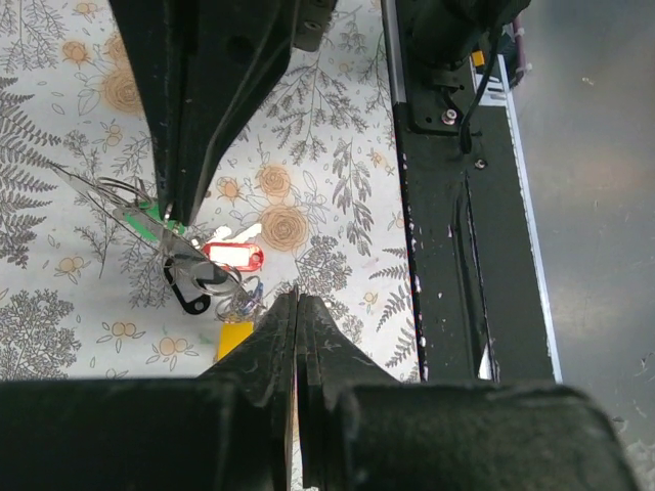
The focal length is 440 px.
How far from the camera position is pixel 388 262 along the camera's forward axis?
1.241ft

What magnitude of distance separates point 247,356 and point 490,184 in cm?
38.3

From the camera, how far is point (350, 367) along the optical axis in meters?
0.08

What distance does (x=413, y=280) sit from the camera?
14.99 inches

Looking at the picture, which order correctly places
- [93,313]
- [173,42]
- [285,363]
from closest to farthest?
[285,363], [173,42], [93,313]

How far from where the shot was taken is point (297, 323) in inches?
4.35

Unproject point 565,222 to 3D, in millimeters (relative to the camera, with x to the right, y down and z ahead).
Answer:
(230, -22, 434)

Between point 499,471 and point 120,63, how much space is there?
0.42 meters

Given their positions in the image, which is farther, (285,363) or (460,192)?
(460,192)

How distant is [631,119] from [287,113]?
1.271ft

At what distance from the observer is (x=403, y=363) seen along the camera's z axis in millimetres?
357

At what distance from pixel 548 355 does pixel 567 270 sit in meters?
0.09

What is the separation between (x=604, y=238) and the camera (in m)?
0.44

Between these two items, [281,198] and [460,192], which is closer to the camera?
[281,198]

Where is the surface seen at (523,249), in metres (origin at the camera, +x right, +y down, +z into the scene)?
(0.180, 0.003, 0.412)

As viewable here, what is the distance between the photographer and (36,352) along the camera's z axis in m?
0.29

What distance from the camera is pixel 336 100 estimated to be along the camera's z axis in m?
0.41

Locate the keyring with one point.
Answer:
(94, 187)
